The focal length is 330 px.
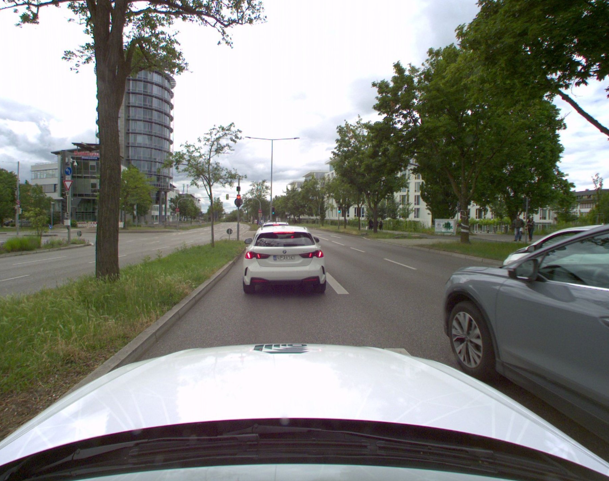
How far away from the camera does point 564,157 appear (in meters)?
31.0

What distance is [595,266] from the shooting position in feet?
7.02

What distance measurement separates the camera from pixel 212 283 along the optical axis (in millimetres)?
7725

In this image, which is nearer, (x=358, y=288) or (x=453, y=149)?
(x=358, y=288)

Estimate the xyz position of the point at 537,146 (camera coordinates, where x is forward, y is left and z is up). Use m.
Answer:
(30.55, -20.53, 8.28)

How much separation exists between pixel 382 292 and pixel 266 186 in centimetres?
7193

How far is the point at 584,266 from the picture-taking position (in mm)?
2361

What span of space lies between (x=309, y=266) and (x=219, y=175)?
29.5 feet

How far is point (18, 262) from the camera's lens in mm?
12846

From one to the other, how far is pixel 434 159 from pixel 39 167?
88991 millimetres

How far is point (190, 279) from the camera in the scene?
7334 mm

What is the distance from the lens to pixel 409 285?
8011mm

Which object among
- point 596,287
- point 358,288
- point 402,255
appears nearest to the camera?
point 596,287

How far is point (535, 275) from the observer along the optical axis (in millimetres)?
2813

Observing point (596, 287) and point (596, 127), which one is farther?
point (596, 127)

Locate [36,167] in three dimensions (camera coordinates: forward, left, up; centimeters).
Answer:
(7236, 6511, 1726)

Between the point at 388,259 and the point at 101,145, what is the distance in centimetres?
1062

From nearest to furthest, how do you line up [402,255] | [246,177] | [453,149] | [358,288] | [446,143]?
[358,288] < [402,255] < [246,177] < [446,143] < [453,149]

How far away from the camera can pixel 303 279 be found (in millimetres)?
6681

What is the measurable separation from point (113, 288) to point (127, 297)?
0.29m

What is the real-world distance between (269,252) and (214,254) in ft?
23.2

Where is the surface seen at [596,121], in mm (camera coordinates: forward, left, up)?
(9816, -8191, 3356)

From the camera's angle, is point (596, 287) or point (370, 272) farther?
point (370, 272)
